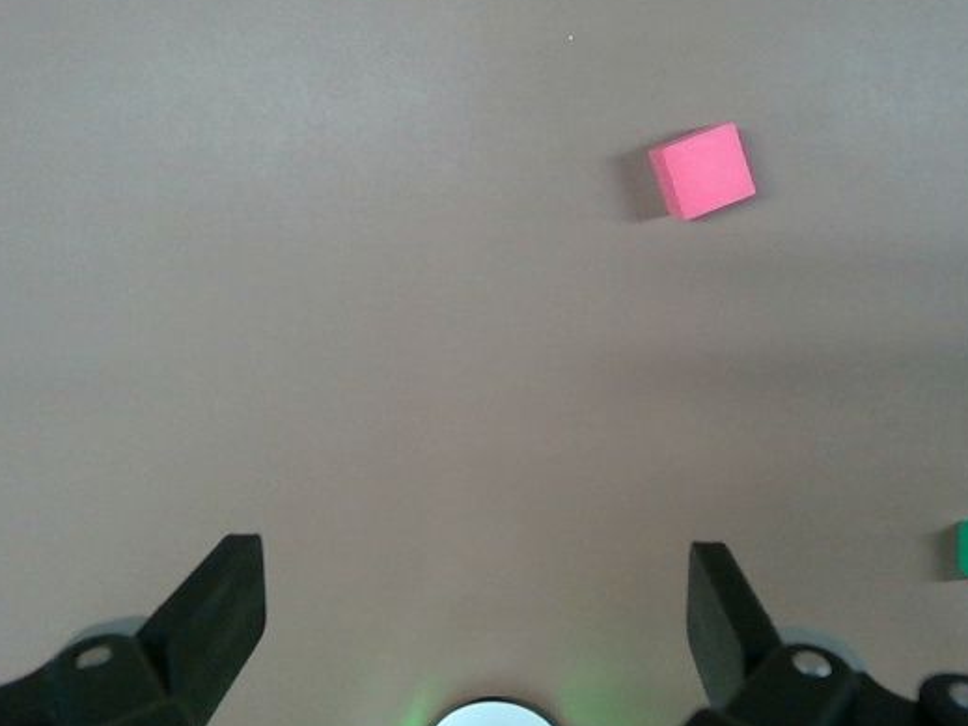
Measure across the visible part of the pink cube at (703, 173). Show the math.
Physical size ~ 6.0 cm
Opposite edges: (691, 135), (716, 210)
Apparent size = sqrt((716 - 691)**2 + (210 - 135)**2) = 79 px
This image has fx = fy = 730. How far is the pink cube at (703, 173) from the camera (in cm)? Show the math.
Distance from the camera = focal length * physical size / apparent size = 730 * 6.0 / 79 = 55.4 cm
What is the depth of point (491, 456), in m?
0.667
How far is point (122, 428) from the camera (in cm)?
66.4
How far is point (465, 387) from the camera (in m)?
0.654
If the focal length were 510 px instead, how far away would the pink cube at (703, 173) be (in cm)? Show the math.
Distance from the camera = focal length * physical size / apparent size = 510 * 6.0 / 79 = 38.7 cm
